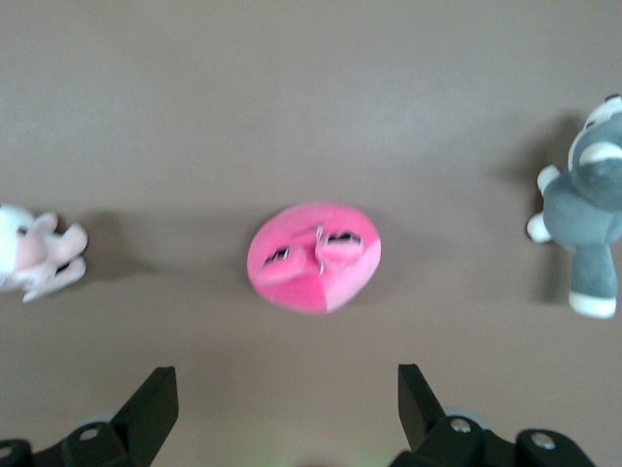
Q1. is the pink toy at (314,255) more right than the gripper fingers
A1. Yes.

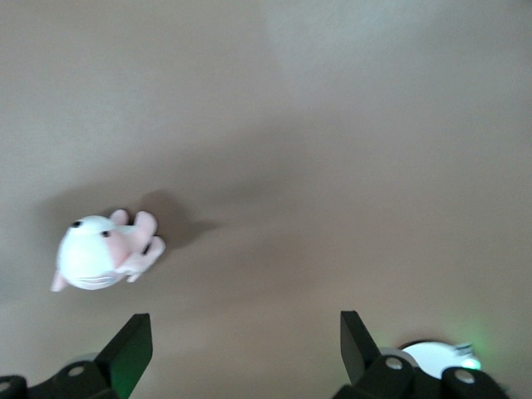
Q2. is the pink toy more right than the gripper fingers
A2. No.

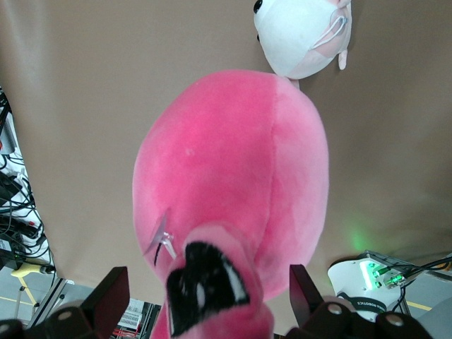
Q3. is the pink toy at (231,174) more right than the gripper fingers
A3. Yes.

